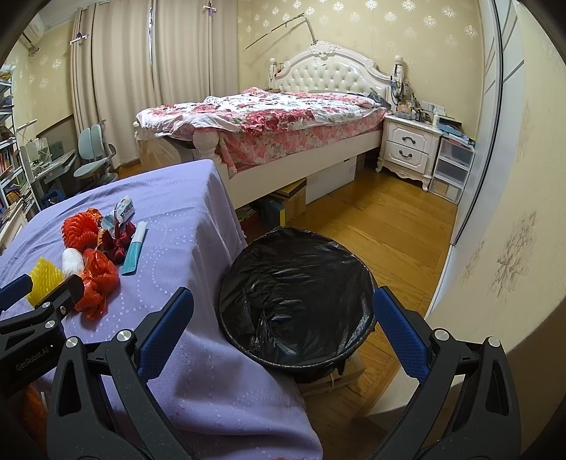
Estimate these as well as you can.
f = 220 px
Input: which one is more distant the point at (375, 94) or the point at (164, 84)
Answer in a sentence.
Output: That would be the point at (164, 84).
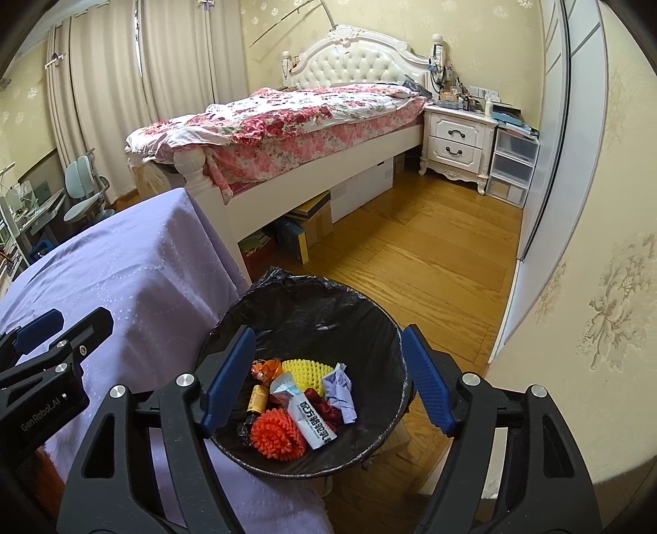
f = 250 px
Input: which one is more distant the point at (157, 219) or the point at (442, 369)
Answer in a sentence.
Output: That would be the point at (157, 219).
